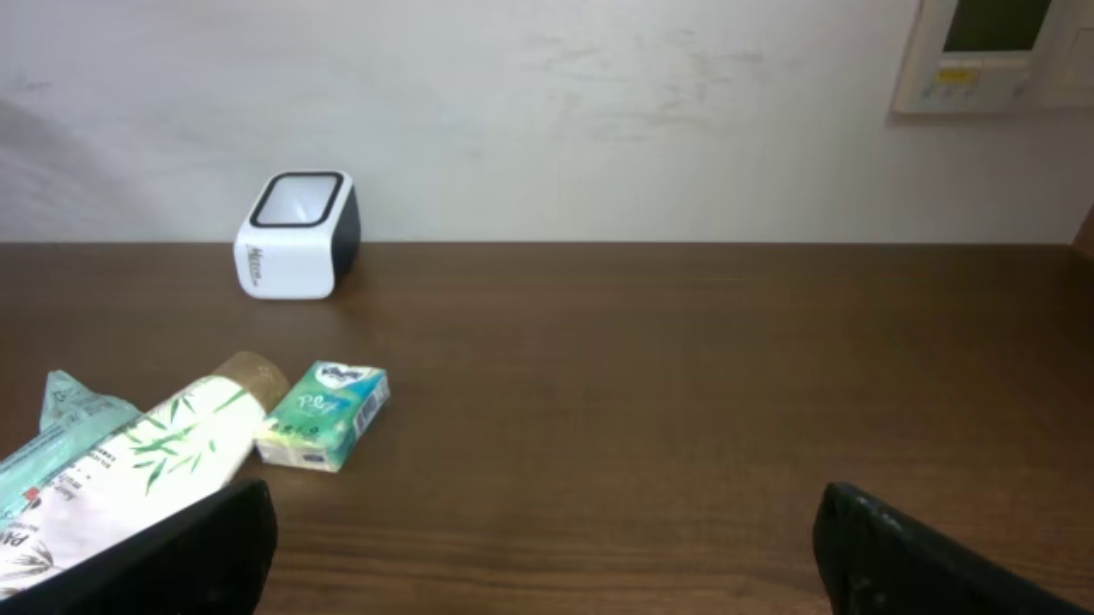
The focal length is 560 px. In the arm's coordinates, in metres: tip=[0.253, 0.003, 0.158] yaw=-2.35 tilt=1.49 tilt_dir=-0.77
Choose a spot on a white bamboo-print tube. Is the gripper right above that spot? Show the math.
White bamboo-print tube: pixel (158, 448)
Going straight down, the gripper lands: below the image
Offset right in the image ≈ -0.207 m
Offset up in the image ≈ 0.148 m
Image right, in the arm's axes = (cos(yaw), sin(yaw)) = (cos(-2.35), sin(-2.35)) = (-0.703, -0.711)
Image up, in the arm's axes = (-sin(yaw), cos(yaw)) = (0.711, -0.703)
Move = offset right × image right + offset up × image up = -0.207 × (-0.703, -0.711) + 0.148 × (0.711, -0.703) = (0.251, 0.043) m
New position = tip + move = (0.253, 0.003) + (0.251, 0.043) = (0.504, 0.046) m
Distance to move = √(0.251² + 0.043²) = 0.255 m
Lined up (within 0.02 m)? 0.255 ≥ 0.02, so no
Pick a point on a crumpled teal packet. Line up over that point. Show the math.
Crumpled teal packet: pixel (55, 438)
Going straight down, the gripper lands: below the image
Offset right in the image ≈ -0.257 m
Offset up in the image ≈ 0.147 m
Image right, in the arm's axes = (cos(yaw), sin(yaw)) = (cos(-2.35), sin(-2.35)) = (-0.703, -0.711)
Image up, in the arm's axes = (-sin(yaw), cos(yaw)) = (0.711, -0.703)
Move = offset right × image right + offset up × image up = -0.257 × (-0.703, -0.711) + 0.147 × (0.711, -0.703) = (0.285, 0.079) m
New position = tip + move = (0.253, 0.003) + (0.285, 0.079) = (0.538, 0.082) m
Distance to move = √(0.285² + 0.079²) = 0.296 m
Already lined up (within 0.02 m)? 0.296 ≥ 0.02, so no
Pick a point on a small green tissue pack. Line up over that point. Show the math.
Small green tissue pack: pixel (325, 415)
Going straight down, the gripper lands: below the image
Offset right in the image ≈ -0.134 m
Offset up in the image ≈ 0.188 m
Image right, in the arm's axes = (cos(yaw), sin(yaw)) = (cos(-2.35), sin(-2.35)) = (-0.703, -0.711)
Image up, in the arm's axes = (-sin(yaw), cos(yaw)) = (0.711, -0.703)
Move = offset right × image right + offset up × image up = -0.134 × (-0.703, -0.711) + 0.188 × (0.711, -0.703) = (0.228, -0.037) m
New position = tip + move = (0.253, 0.003) + (0.228, -0.037) = (0.481, -0.034) m
Distance to move = √(0.228² + (-0.037)²) = 0.231 m
Already lined up (within 0.02 m)? 0.231 ≥ 0.02, so no
